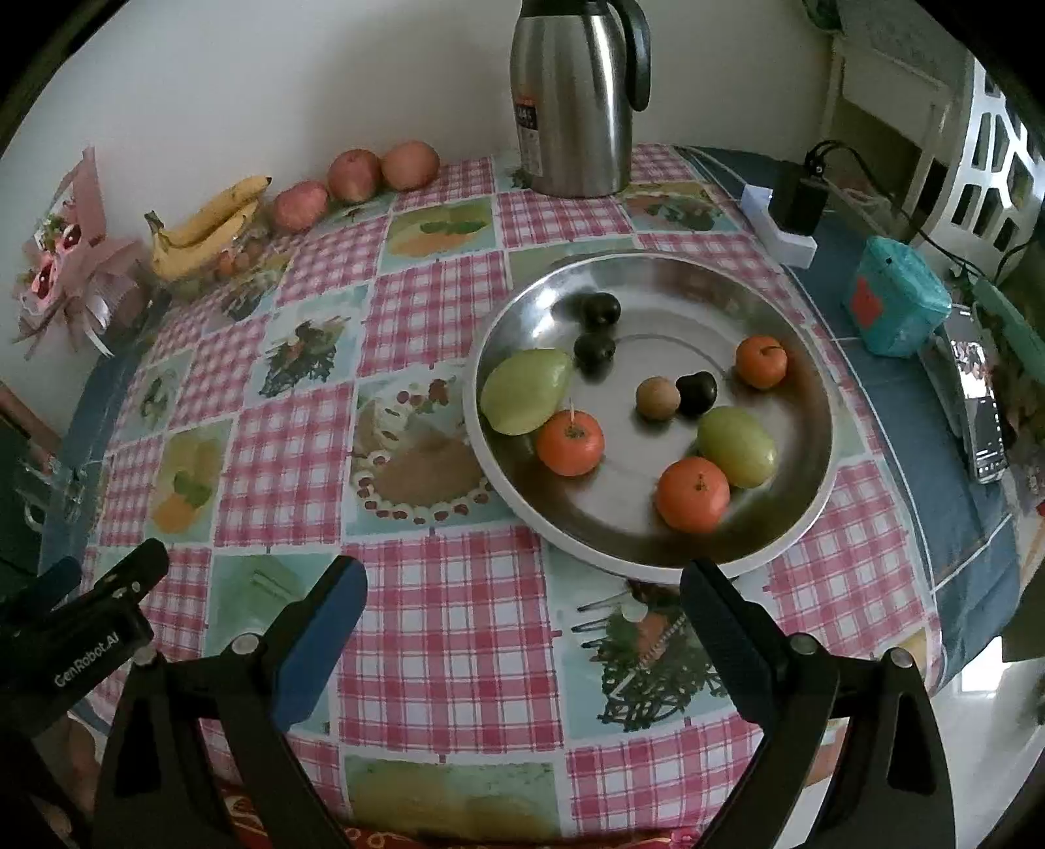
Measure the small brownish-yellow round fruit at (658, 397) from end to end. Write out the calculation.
Real span ≈ 2.6 cm
Opposite edges: (658, 376), (658, 420)
Span in pixels = 420 - 376 = 44 px
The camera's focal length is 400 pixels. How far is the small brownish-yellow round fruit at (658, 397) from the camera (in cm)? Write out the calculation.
Depth = focal length × real span / span in pixels = 400 × 2.6 / 44 = 23.6 cm
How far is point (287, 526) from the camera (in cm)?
23.5
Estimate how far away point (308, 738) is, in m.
0.163
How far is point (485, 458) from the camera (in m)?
0.204
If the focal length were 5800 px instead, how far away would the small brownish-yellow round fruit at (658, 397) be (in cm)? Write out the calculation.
Depth = focal length × real span / span in pixels = 5800 × 2.6 / 44 = 342.7 cm
